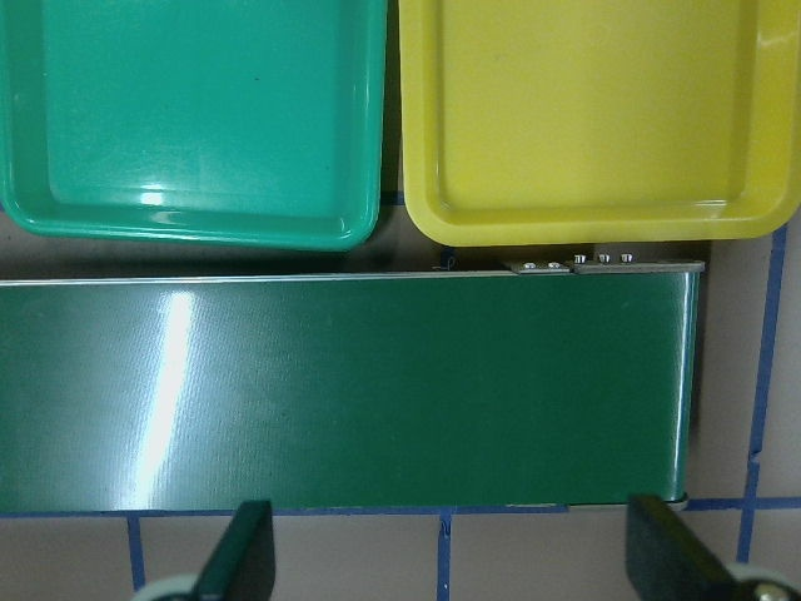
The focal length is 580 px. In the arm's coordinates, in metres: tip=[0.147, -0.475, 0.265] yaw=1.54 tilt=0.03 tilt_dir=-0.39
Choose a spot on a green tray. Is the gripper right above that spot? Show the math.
Green tray: at (215, 119)
Spot straight below the gripper: (427, 355)
Gap right in the picture: about -0.142 m
Gap up in the picture: about 0.155 m
Picture right, in the arm's axes = (cos(yaw), sin(yaw)) = (cos(1.54), sin(1.54)) = (0.031, 1.000)
Picture up, in the arm's axes = (-sin(yaw), cos(yaw)) = (-1.000, 0.031)
Move = gap right * picture right + gap up * picture up = -0.142 * (0.031, 1.000) + 0.155 * (-1.000, 0.031) = (-0.159, -0.137) m
Target = tip + move = (0.147, -0.475) + (-0.159, -0.137) = (-0.012, -0.612) m
Distance to move = sqrt((-0.159)^2 + (-0.137)^2) = 0.210 m
Lined up (within 0.02 m)? 0.210 >= 0.02, so no
